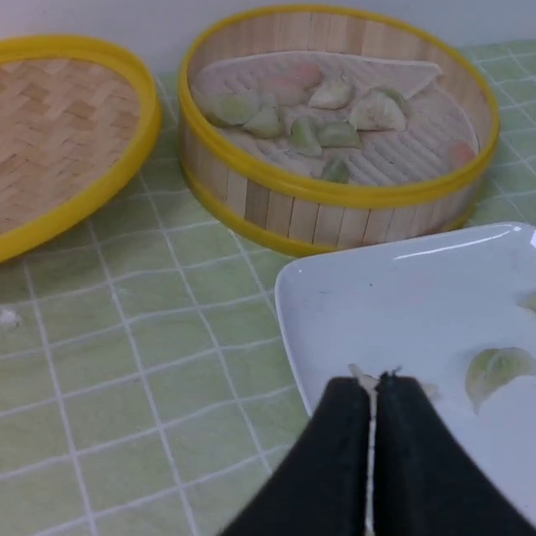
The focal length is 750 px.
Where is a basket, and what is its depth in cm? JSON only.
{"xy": [302, 215], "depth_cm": 52.5}
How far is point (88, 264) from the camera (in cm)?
51.8
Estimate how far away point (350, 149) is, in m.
0.599
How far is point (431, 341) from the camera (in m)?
0.507
